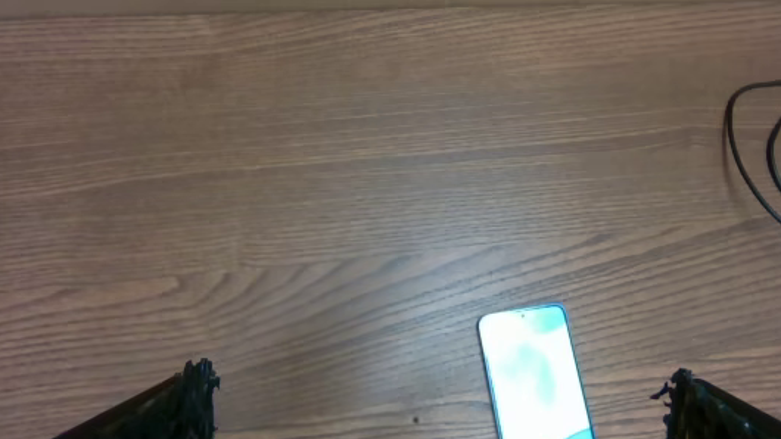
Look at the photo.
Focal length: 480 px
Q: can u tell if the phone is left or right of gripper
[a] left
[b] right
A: [b]
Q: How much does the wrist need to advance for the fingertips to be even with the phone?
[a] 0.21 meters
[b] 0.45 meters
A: [a]
